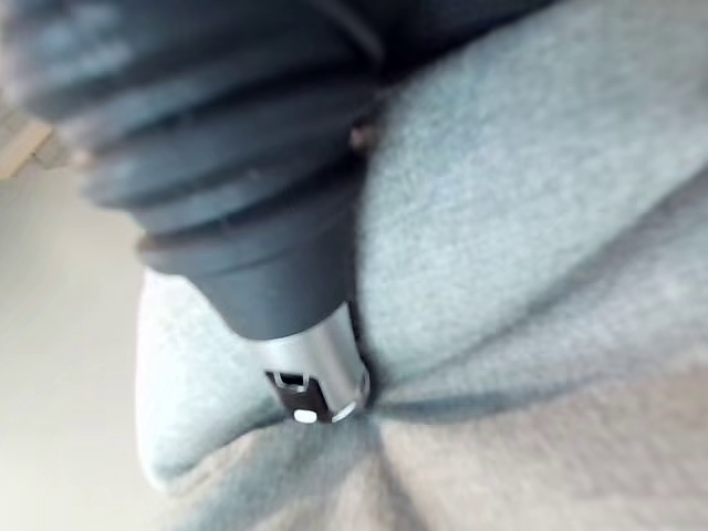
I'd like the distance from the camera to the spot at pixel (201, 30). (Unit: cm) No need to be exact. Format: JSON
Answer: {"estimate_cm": 8}
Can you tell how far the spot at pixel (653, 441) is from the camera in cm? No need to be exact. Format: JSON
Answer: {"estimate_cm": 9}
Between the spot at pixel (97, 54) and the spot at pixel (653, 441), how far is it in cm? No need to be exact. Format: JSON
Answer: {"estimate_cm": 18}
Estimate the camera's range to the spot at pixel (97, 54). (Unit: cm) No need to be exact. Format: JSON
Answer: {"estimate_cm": 9}
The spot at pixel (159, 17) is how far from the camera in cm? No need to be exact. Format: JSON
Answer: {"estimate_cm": 8}
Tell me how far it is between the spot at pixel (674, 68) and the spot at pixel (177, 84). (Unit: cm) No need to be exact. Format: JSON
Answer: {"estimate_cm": 13}
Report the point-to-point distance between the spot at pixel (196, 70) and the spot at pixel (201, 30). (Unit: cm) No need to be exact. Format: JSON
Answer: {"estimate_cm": 1}
